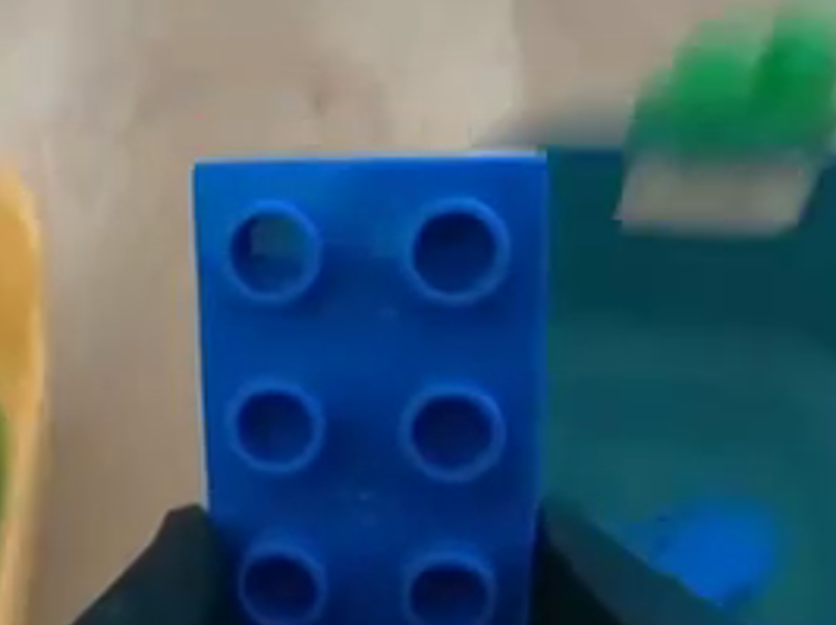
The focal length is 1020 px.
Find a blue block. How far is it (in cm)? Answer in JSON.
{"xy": [372, 255], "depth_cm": 9.2}
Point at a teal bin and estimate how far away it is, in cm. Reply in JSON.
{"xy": [777, 384], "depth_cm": 29.5}
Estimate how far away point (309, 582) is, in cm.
9.9
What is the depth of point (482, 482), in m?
0.095
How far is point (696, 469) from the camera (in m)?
0.285
